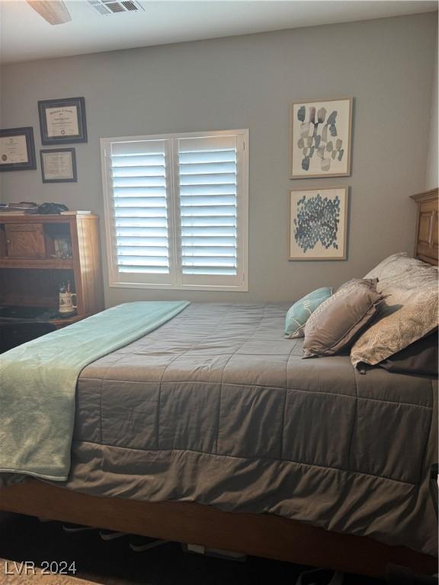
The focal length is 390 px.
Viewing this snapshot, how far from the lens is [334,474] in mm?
1341

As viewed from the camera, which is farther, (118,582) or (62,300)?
(62,300)

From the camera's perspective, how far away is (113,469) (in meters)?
1.51

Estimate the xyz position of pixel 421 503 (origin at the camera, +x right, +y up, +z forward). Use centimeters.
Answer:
(66, -69, 126)

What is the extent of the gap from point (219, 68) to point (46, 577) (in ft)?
10.3

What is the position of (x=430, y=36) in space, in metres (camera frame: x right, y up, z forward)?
(1.36, 1.64, 2.48)

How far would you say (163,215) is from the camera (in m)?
3.10

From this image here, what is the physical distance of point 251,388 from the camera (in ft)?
4.68

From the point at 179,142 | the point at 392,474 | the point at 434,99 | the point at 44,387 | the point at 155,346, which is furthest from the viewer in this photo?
the point at 179,142

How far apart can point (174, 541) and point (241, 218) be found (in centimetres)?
214

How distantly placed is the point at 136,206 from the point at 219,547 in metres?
2.47

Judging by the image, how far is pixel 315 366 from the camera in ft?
4.78

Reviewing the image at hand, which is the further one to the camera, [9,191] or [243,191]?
[9,191]

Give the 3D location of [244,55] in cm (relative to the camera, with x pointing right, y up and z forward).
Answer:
(18, 170, 278)

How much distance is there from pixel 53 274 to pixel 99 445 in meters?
2.27

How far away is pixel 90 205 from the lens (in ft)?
10.8

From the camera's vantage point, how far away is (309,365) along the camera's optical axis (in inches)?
57.7

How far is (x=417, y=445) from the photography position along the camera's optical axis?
4.22ft

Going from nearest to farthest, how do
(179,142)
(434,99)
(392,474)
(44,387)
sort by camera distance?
(392,474) < (44,387) < (434,99) < (179,142)

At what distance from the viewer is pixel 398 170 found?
2664 mm

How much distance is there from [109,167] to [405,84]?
224 centimetres

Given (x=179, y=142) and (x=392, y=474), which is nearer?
(x=392, y=474)

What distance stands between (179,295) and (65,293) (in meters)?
0.92
